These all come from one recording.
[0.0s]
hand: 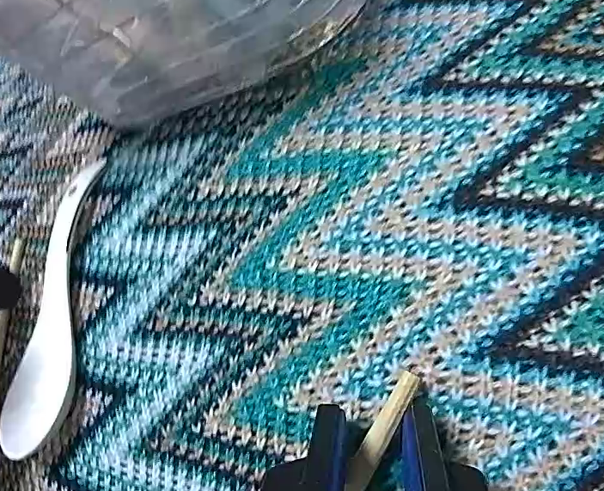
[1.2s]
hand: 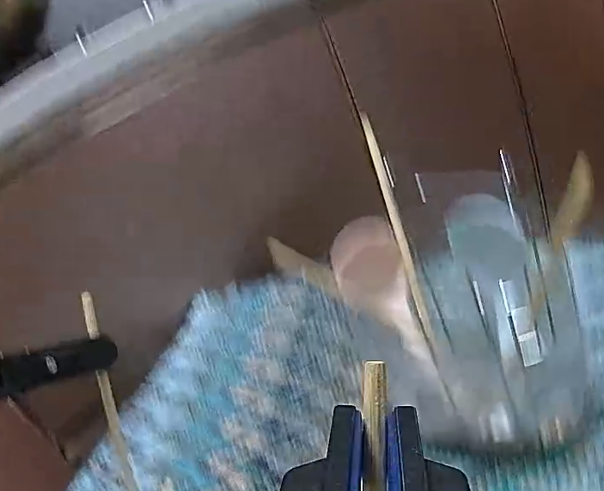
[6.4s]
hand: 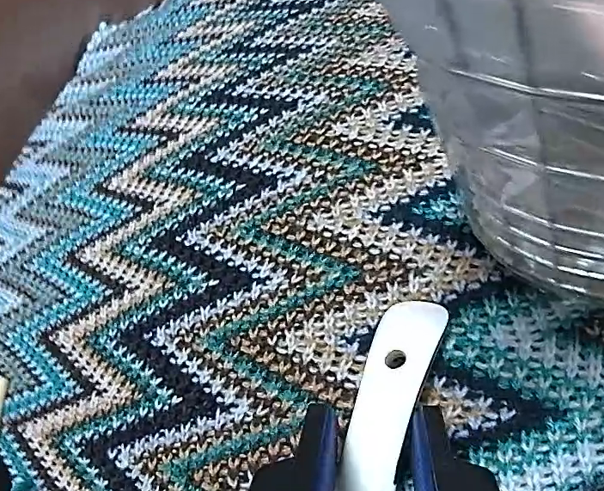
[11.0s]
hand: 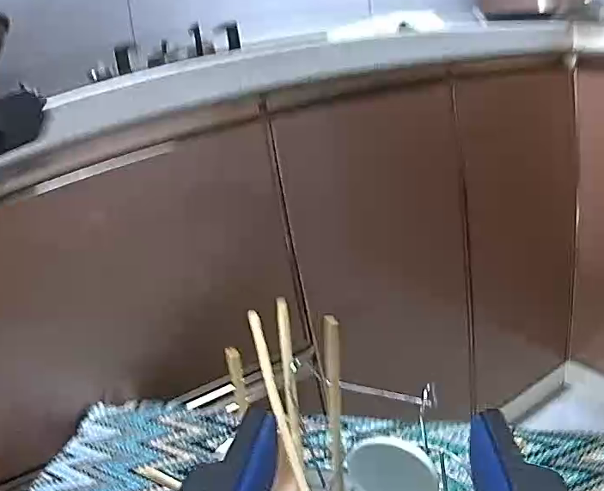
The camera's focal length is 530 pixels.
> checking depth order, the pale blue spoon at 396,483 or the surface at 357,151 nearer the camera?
pale blue spoon at 396,483
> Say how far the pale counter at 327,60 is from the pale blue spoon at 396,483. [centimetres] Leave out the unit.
49.8
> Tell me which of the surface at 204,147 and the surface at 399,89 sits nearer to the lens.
surface at 204,147
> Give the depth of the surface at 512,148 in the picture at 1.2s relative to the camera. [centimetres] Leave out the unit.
80.9
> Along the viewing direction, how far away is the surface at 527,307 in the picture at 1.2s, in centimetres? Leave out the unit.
25.0
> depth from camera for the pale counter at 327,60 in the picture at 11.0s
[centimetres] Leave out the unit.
60.8
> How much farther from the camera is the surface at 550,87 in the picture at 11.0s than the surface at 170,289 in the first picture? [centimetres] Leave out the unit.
63.9
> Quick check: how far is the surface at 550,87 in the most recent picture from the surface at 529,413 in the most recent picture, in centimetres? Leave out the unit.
67.9
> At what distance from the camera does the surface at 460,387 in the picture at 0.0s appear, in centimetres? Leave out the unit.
11.7
